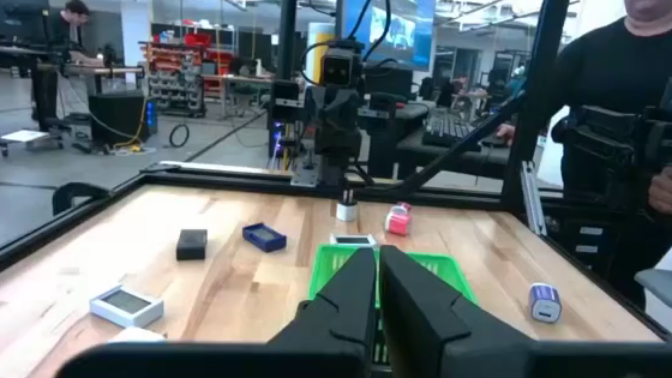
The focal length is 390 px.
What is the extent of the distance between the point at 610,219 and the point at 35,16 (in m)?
4.695

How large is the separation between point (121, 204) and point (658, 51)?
3.292ft

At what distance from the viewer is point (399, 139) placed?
3.493ft

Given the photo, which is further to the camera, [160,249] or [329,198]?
[329,198]

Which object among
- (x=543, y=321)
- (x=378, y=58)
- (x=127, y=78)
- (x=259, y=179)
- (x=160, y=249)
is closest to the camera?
(x=543, y=321)

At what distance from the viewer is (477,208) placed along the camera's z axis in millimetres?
770

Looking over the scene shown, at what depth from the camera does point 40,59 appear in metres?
3.810

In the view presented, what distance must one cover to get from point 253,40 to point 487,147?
374.9 centimetres

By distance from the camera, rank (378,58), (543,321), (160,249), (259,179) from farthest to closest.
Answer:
(378,58) > (259,179) > (160,249) > (543,321)

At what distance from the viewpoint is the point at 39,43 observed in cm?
368.2

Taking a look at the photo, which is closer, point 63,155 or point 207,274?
point 207,274

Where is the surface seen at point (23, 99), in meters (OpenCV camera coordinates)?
(-3.257, -0.937, 4.062)

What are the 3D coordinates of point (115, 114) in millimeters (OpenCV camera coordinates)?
(-2265, -765, 4010)

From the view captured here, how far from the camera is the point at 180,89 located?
4.413 metres

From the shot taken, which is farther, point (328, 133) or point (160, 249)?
point (328, 133)

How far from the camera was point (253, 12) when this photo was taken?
4.182m

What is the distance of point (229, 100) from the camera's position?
4.768 metres

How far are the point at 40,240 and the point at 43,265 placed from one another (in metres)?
0.058

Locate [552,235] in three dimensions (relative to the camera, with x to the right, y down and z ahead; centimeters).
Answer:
(43.9, 9.5, 77.6)

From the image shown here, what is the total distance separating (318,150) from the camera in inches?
29.56

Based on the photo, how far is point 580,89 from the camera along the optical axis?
815mm

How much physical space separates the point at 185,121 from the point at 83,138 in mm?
1114

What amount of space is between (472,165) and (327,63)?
573mm
